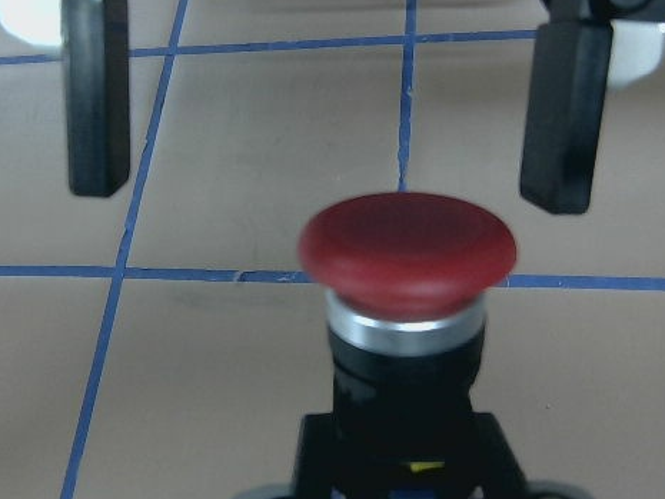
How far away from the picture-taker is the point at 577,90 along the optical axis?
126 mm

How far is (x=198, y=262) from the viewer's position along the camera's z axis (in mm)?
557

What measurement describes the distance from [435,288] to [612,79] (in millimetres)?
56

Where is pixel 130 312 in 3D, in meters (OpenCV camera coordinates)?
(-0.165, 0.051, 0.551)

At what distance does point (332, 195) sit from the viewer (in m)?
0.559

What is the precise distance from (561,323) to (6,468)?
43.3 centimetres

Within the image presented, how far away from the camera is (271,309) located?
0.529m

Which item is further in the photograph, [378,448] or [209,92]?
[209,92]

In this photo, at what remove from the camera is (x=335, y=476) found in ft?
0.448

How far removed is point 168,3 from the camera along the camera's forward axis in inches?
26.79

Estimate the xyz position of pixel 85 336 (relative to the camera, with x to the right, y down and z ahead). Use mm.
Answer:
(-202, 71, 551)

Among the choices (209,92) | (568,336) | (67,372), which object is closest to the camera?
(568,336)

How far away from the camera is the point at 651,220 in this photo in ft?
1.647

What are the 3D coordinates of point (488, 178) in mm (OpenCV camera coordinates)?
(128, -59, 539)

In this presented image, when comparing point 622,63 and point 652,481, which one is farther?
point 652,481

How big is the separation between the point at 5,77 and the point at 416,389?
690mm

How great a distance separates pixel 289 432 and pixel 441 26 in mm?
385

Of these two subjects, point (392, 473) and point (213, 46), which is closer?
point (392, 473)

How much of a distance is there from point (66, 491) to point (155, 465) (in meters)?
0.070

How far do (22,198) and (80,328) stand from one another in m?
0.152

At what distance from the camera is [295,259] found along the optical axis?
543mm

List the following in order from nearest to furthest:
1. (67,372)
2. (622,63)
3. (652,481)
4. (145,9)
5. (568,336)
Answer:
(622,63), (652,481), (568,336), (67,372), (145,9)

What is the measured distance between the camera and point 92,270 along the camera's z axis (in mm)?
575
